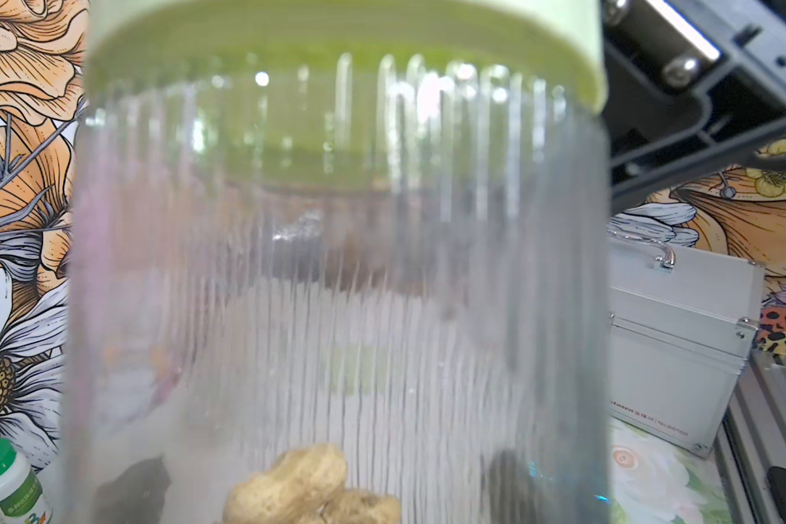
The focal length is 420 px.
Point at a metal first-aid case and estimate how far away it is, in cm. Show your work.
Pixel: (685, 297)
Edges: (649, 428), (690, 248)
Apparent size = sqrt((690 - 649)**2 + (428 - 248)**2) = 185 px
Real size ~ 20.9 cm
Distance from the camera = focal length * real size / apparent size = 420 * 20.9 / 185 = 47.4 cm
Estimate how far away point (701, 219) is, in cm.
56.2
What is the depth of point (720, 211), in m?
0.549
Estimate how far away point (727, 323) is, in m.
0.405
